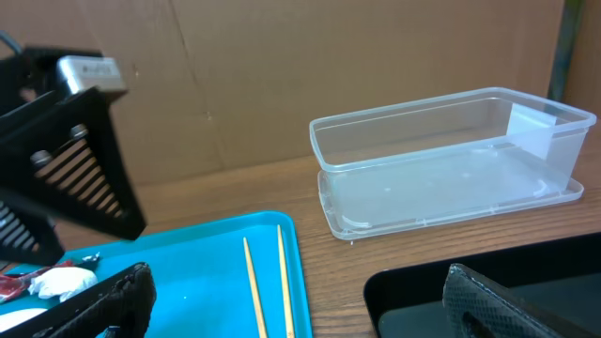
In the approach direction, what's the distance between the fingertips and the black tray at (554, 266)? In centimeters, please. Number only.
14.2

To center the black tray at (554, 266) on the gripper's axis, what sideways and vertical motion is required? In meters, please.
0.232 right and 0.124 down

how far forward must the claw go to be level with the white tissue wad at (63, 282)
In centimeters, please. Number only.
18.9

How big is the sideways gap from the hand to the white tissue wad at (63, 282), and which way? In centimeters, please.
27.3 left

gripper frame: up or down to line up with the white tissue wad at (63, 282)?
down

